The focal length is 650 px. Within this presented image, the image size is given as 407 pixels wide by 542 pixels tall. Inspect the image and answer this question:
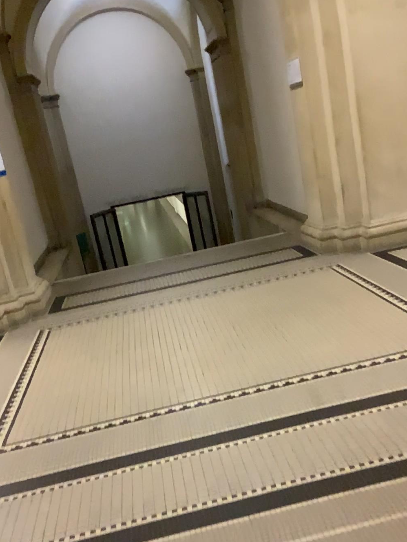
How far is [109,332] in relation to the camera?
4.98 meters

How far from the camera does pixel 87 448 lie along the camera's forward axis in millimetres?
3139

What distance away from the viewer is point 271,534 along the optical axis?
2185 mm

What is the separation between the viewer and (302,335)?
4.09m

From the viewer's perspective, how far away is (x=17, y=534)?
2.50m

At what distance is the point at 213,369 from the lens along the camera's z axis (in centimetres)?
383

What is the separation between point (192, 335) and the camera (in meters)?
4.52

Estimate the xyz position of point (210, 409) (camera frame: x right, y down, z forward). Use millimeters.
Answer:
(36, 717, 3315)

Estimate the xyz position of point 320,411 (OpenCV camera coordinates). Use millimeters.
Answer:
(556, 672, 3032)

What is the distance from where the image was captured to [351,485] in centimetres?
237

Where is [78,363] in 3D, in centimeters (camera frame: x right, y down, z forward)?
(-85, 63, 441)

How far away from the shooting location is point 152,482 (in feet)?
8.83
